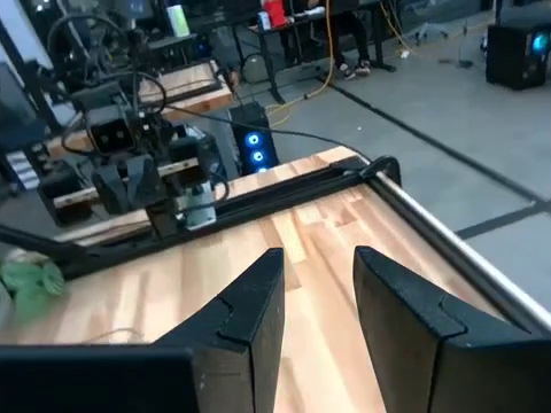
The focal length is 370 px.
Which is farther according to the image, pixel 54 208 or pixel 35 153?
pixel 35 153

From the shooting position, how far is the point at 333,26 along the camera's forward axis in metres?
4.327

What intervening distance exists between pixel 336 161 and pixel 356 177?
105mm

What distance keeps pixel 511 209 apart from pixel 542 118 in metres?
1.152

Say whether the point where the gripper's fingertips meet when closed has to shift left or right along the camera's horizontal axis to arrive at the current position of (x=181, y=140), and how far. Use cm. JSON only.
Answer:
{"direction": "left", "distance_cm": 13.0}

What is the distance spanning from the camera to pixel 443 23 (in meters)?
4.995

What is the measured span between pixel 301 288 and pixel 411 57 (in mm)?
4848

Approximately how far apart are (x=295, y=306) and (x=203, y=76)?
1737mm

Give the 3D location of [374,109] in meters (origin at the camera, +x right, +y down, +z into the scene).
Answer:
(0.918, -0.896, 3.420)

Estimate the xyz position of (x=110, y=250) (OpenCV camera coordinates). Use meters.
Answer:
(-0.287, 0.077, 0.664)

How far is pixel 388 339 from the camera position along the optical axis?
87mm

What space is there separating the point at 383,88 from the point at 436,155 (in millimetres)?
1663

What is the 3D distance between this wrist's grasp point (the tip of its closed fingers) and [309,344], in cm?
34.7

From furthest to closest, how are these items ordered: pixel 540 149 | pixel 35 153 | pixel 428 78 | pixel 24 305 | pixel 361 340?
pixel 428 78, pixel 540 149, pixel 35 153, pixel 24 305, pixel 361 340

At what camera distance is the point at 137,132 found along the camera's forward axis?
46.0 cm

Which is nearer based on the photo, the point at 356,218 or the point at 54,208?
the point at 54,208

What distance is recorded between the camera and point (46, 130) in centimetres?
166.4

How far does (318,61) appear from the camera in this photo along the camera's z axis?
4717 mm

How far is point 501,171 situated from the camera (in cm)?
209.1

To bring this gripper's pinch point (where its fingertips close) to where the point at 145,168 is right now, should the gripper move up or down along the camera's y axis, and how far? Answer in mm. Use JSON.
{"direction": "up", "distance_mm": 62}

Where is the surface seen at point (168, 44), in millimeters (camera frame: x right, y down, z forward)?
(-854, -1296, 3003)

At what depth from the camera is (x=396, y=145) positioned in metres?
2.697

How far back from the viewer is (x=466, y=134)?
257.1 centimetres

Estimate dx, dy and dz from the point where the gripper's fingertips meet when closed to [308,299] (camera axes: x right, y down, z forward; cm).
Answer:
(2.8, 10.3, 37.5)

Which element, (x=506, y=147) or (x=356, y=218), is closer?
(x=356, y=218)

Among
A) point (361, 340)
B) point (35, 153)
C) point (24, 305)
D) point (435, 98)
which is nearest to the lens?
point (361, 340)

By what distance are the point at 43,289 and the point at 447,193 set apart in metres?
1.979
